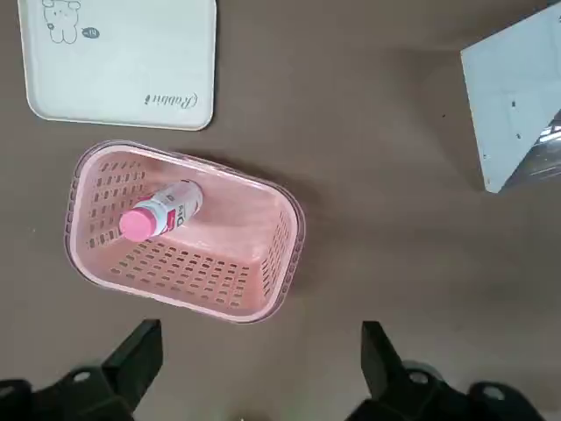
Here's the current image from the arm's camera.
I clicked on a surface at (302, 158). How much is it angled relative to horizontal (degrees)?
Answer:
0°
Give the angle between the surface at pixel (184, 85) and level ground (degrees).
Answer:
1°
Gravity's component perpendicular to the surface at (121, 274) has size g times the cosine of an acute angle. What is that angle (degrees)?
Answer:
84°
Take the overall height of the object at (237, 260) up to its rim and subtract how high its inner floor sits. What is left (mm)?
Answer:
167 mm
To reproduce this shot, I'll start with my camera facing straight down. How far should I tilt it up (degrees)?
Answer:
12°
